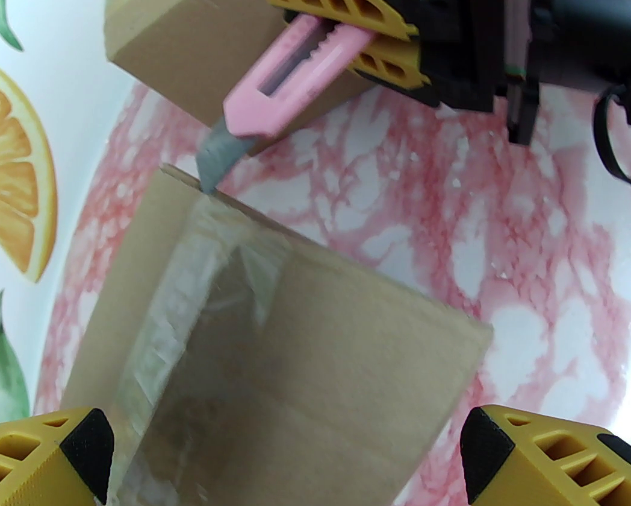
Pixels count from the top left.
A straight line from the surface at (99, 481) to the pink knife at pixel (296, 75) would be 134 millimetres long.
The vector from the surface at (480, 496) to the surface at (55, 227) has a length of 535 millimetres.
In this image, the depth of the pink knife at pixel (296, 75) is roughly 123 millimetres.
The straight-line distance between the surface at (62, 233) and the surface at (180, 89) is 337 millimetres.
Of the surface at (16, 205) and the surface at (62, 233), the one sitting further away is the surface at (62, 233).
